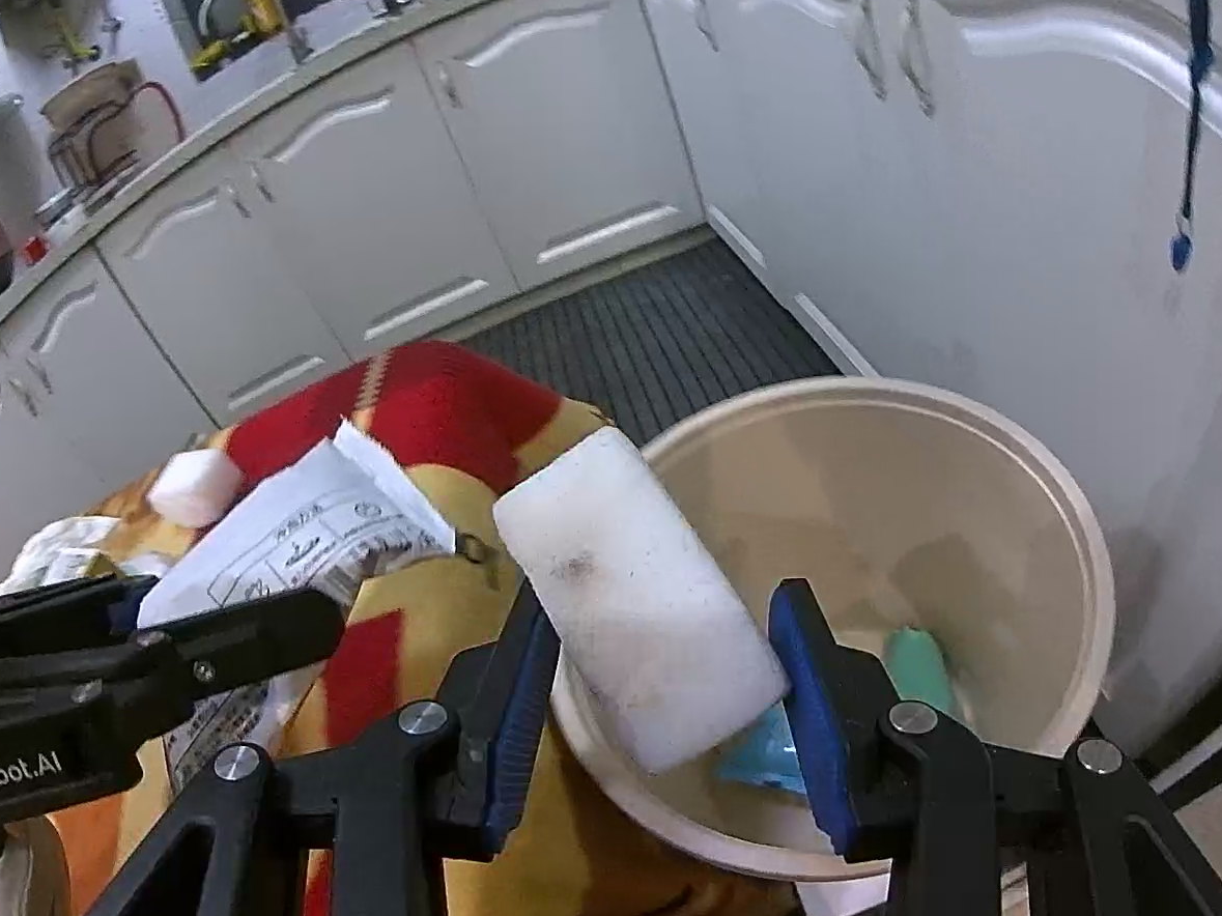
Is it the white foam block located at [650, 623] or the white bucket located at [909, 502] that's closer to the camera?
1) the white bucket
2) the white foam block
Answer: 2) the white foam block
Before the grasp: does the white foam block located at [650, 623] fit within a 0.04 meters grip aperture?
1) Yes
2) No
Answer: 1) Yes
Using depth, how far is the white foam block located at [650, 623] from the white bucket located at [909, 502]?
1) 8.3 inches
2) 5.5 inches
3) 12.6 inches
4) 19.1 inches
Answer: 3) 12.6 inches
